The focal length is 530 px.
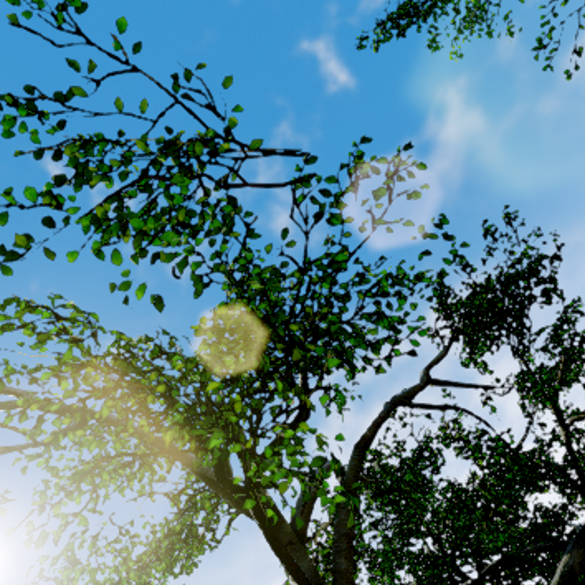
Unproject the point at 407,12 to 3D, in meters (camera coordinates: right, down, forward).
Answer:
(5.55, -13.51, 25.01)

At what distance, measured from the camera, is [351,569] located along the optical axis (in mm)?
6005

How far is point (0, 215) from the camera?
3.31 m

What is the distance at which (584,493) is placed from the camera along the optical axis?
11.7 metres

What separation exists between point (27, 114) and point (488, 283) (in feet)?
30.1

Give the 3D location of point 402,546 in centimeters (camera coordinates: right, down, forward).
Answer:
(444, 1013, 2141)

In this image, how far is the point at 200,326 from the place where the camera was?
4.30 meters

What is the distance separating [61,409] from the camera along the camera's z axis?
7.50 metres

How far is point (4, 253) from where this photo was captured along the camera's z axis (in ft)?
11.5

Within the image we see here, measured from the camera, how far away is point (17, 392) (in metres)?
7.66

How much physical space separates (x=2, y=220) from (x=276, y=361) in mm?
3428

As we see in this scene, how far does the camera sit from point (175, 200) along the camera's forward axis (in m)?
3.49

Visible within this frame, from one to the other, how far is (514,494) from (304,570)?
20293 millimetres

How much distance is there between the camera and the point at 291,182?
4432mm

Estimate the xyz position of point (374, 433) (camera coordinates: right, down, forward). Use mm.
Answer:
(1222, 2075, 7868)

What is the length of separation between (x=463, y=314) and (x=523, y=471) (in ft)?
13.3
